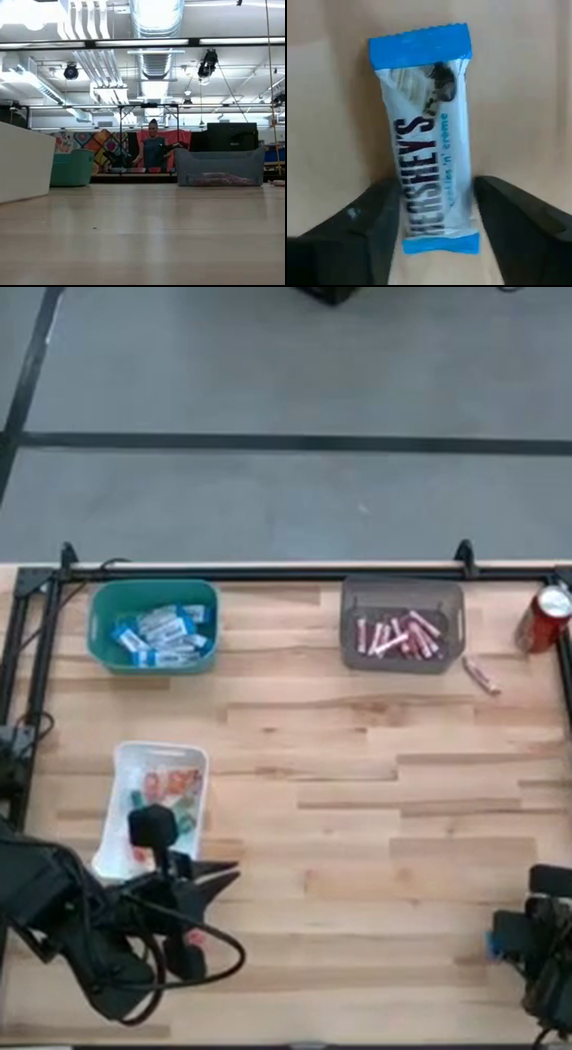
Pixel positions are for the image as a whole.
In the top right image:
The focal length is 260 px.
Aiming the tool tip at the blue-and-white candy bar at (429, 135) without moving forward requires one centimetre to the left and three centimetres up.
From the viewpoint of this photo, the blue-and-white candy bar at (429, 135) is eight centimetres away.
